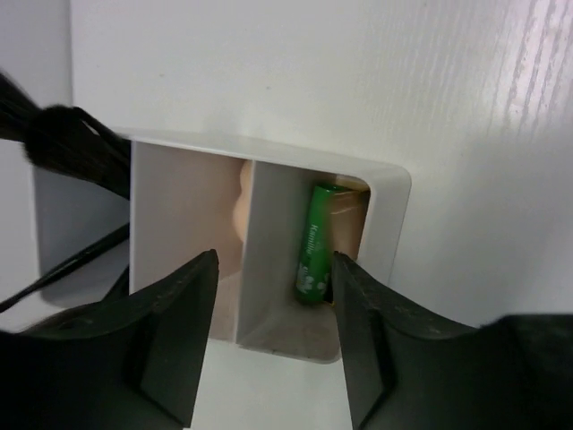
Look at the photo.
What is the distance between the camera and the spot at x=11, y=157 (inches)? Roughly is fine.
Maybe 14 inches.
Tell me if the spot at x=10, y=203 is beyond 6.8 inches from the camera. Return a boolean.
true
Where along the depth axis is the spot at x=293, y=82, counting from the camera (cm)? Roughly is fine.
23 centimetres or so.
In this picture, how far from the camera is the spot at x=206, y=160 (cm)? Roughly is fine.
19 centimetres.
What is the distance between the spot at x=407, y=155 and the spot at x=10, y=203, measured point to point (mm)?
roughly 393 millimetres
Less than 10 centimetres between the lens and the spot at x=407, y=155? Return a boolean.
false
